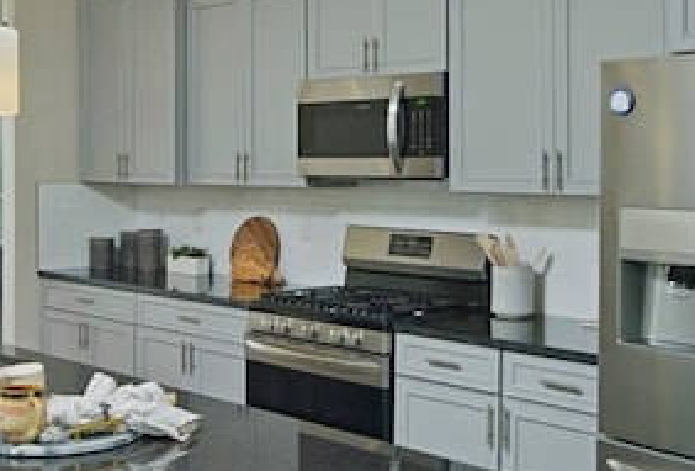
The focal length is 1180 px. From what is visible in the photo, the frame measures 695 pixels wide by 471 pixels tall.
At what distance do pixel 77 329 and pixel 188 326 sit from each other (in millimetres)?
903

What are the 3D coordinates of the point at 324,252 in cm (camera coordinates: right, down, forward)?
(-11, 8, 525)

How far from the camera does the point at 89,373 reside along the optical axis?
2859 mm

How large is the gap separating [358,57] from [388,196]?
60 cm

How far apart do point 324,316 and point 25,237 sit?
2.14 m

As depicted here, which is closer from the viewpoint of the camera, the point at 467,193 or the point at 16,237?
the point at 467,193

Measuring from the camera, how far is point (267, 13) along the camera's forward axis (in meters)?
5.07

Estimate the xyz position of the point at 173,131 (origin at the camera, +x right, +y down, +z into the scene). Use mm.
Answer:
(-805, -477, 5442)

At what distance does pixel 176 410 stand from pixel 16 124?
3.87 m

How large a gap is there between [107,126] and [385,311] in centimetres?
224

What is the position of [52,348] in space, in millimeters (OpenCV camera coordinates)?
(-1475, 565, 5779)

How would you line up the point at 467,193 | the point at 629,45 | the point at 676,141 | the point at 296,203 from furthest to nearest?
1. the point at 296,203
2. the point at 467,193
3. the point at 629,45
4. the point at 676,141

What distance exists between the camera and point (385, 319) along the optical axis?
4.11 meters

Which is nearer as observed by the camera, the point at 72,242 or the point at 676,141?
the point at 676,141

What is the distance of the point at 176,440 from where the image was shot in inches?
85.8

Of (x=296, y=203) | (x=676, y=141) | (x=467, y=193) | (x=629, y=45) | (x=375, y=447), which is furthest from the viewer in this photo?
(x=296, y=203)

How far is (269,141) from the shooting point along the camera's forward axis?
508cm

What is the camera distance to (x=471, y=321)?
415 centimetres

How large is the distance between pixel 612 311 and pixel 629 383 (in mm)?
200

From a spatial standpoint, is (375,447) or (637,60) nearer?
(375,447)

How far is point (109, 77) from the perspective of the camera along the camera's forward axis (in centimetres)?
580

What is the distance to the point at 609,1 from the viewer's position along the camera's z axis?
12.8 feet

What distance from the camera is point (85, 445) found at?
2077 mm
